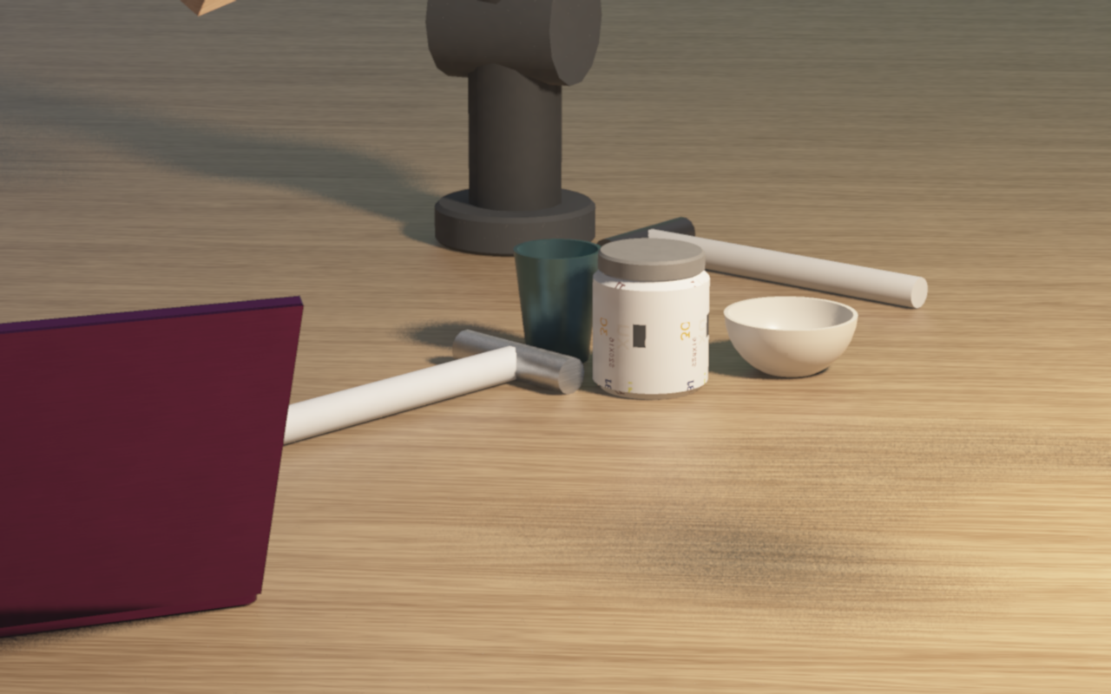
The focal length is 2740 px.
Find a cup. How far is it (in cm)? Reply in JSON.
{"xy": [557, 294], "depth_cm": 201.7}
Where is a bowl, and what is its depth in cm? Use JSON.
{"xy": [790, 333], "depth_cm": 197.7}
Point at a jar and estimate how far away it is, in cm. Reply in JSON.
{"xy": [650, 318], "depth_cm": 193.6}
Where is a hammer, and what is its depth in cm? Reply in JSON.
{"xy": [437, 383], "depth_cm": 193.3}
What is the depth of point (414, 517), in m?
1.71
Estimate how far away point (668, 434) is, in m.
1.88
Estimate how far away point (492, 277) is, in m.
2.31
